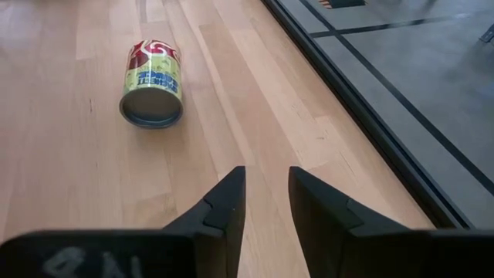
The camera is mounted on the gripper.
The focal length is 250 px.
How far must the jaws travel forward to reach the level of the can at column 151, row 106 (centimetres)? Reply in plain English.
The forward distance from the fingertips along the tool axis to the can at column 151, row 106 is 17.0 cm.
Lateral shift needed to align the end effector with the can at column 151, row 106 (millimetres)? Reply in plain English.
Centering the tool tip on the can at column 151, row 106 calls for a sideways translation of 113 mm to the left.
